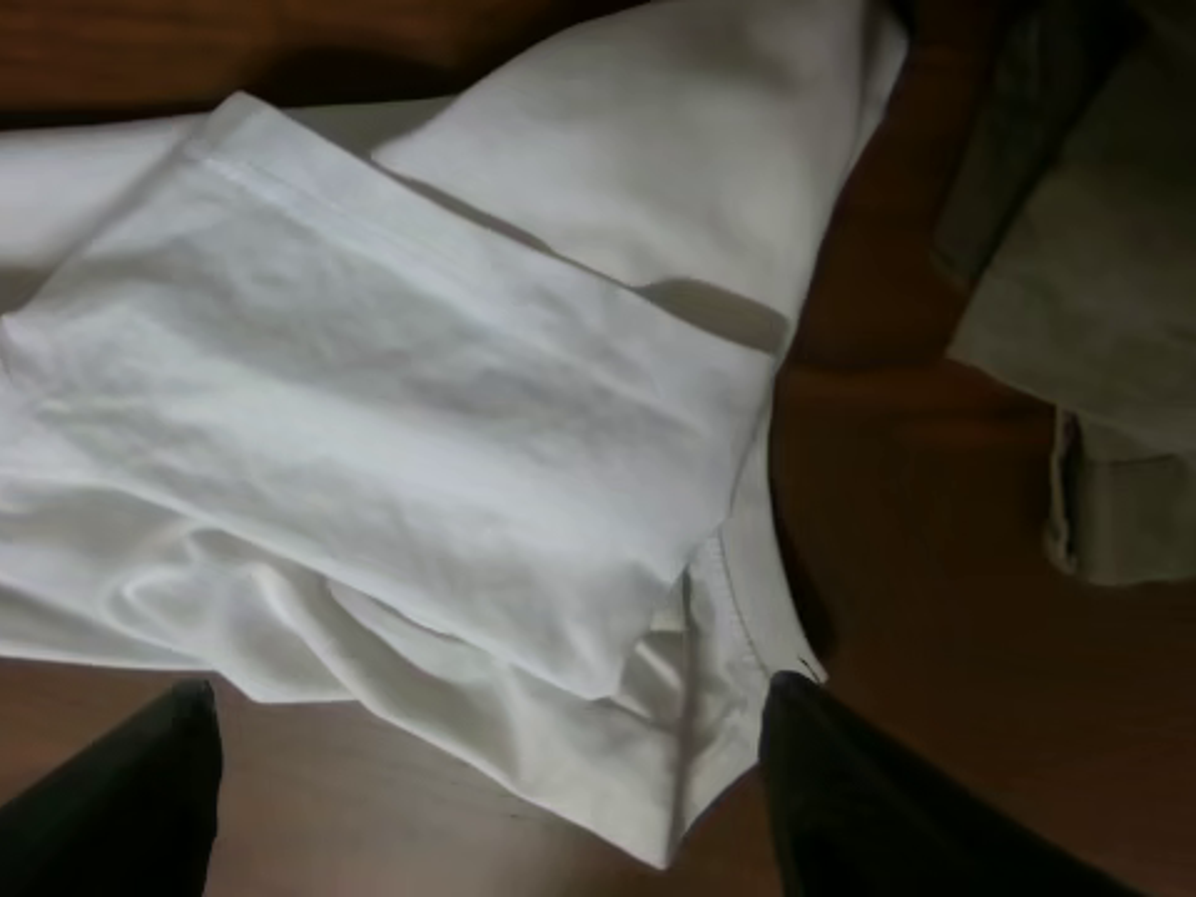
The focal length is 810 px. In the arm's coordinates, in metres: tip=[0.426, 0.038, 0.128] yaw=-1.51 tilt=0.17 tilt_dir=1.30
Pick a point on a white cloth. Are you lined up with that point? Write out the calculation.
White cloth: pixel (78, 489)
Where the gripper would land: (559, 422)
Offset right in the picture ≈ -0.144 m
Offset up in the picture ≈ -0.034 m
Picture right, in the arm's axes = (cos(yaw), sin(yaw)) = (cos(-1.51), sin(-1.51)) = (0.061, -0.998)
Picture up, in the arm's axes = (-sin(yaw), cos(yaw)) = (0.998, 0.061)
Move = offset right · picture right + offset up · picture up = -0.144 · (0.061, -0.998) + (-0.034) · (0.998, 0.061) = (-0.043, 0.142) m
Goal = tip + move = (0.426, 0.038) + (-0.043, 0.142) = (0.383, 0.180) m
Distance to move = √((-0.043)² + 0.142²) = 0.148 m
Lined up (within 0.02 m)? 0.148 ≥ 0.02, so no
